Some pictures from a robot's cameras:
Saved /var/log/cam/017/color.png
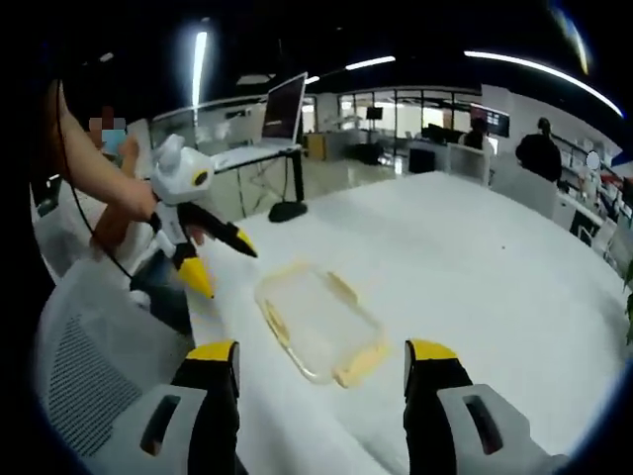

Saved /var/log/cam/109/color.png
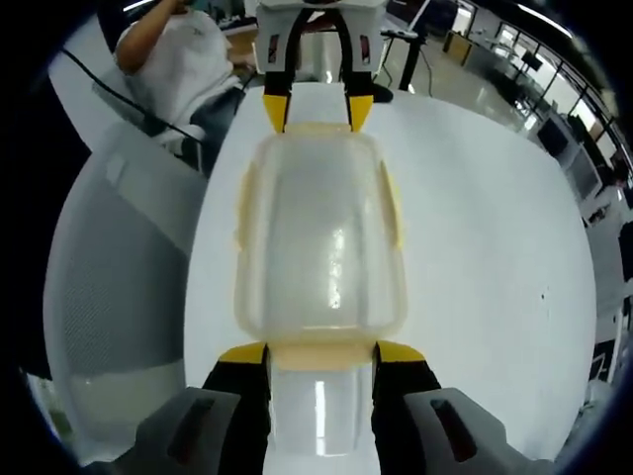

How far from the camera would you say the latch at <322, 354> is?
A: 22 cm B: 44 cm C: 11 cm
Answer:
C
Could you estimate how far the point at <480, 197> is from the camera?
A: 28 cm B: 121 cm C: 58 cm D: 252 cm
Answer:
A
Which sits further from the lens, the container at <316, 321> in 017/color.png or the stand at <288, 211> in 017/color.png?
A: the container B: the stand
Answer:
B
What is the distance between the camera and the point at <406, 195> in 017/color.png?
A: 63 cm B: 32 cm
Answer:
A
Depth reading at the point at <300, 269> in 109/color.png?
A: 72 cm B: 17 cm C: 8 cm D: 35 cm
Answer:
B
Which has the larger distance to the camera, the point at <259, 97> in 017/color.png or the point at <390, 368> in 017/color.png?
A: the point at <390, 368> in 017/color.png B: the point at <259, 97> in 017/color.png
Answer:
B
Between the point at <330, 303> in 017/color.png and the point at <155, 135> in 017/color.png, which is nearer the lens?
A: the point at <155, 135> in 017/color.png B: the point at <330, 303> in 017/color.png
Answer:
B
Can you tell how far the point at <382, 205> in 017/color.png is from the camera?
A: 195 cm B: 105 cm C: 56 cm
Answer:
C
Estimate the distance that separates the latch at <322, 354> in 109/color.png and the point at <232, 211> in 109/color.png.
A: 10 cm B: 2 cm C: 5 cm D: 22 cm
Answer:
D
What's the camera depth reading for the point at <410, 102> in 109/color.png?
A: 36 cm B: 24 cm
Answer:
A
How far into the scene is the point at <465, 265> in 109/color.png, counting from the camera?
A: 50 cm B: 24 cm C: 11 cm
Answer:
B
